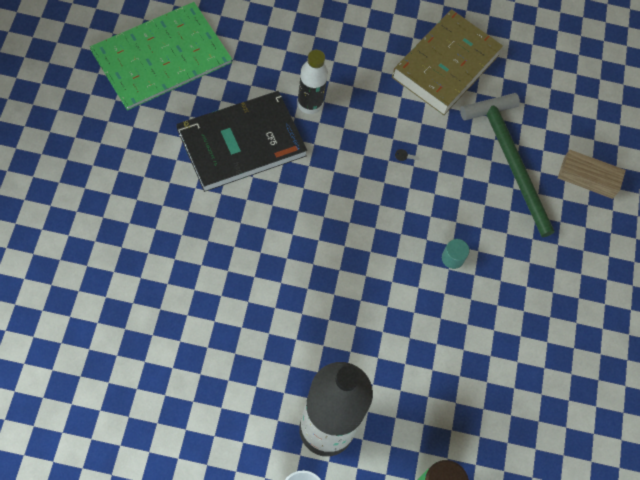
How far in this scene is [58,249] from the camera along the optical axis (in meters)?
1.631

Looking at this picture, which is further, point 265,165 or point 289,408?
point 265,165

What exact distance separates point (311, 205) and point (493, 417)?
48.2cm

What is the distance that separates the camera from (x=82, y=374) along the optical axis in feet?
5.078

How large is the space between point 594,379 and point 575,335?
0.266 feet

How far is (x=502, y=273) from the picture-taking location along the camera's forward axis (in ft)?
5.523

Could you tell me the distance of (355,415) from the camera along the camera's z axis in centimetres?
131.2

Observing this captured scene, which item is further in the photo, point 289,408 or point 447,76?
point 447,76

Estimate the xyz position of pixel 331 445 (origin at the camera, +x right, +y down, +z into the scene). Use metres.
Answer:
(0.017, 0.311, 1.449)

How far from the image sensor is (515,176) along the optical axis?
174.7cm

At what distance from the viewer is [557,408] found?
5.226 ft

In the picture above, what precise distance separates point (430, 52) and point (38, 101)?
0.733 metres

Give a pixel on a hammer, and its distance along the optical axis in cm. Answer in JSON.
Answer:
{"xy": [511, 153], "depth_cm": 175.5}

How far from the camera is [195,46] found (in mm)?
1805

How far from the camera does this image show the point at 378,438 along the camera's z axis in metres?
1.547

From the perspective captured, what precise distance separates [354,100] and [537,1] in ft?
1.485

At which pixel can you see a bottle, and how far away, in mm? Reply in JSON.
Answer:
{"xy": [312, 83], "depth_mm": 1687}

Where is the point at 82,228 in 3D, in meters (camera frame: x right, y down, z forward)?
(-0.409, -0.020, 1.650)

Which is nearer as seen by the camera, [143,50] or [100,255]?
[100,255]
